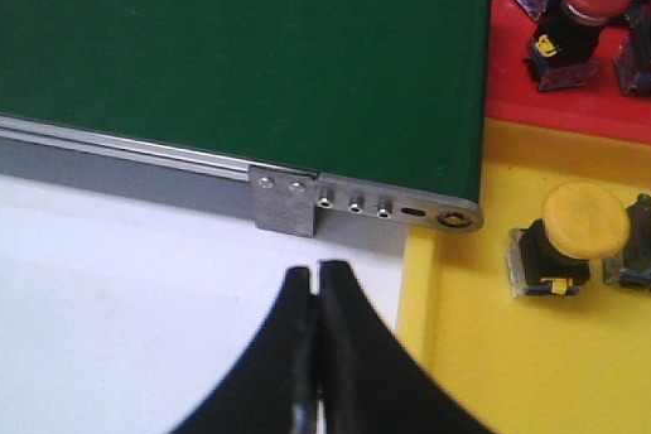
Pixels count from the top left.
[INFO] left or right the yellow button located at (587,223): right
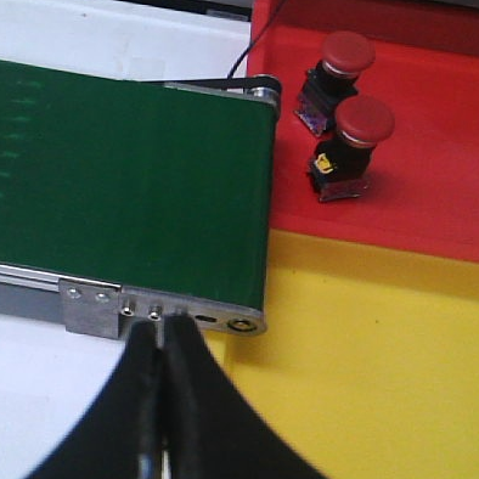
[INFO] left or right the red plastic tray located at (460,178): right
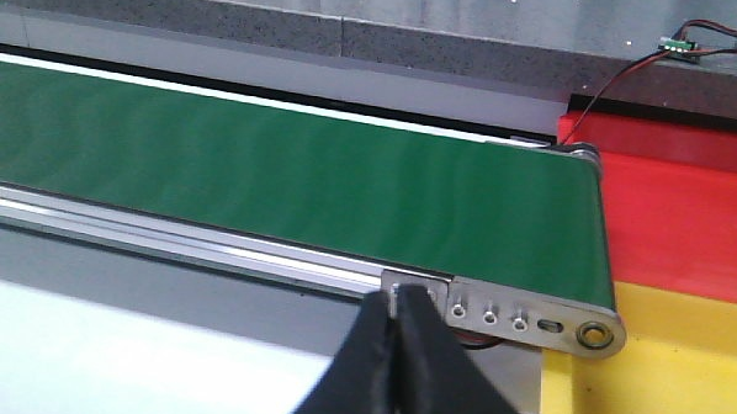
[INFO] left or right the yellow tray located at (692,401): right
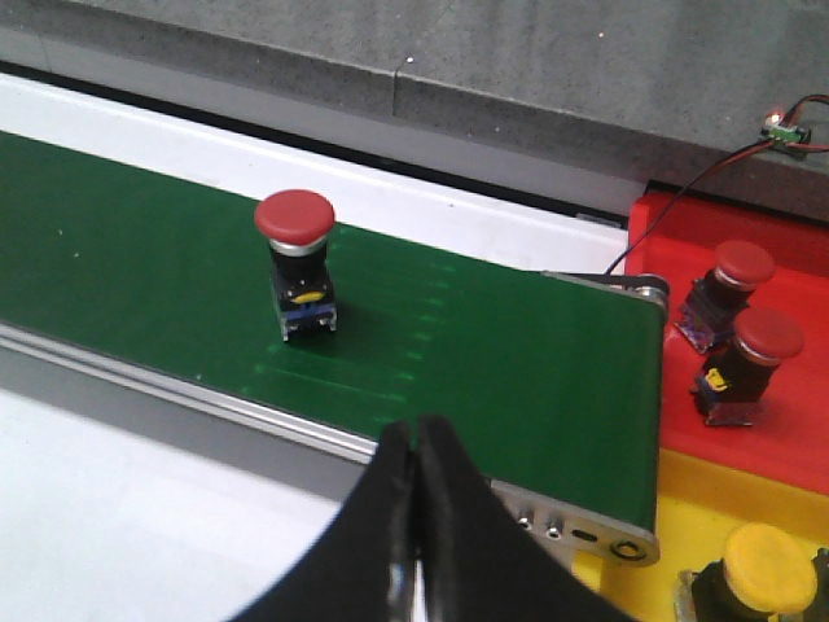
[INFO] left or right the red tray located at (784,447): right
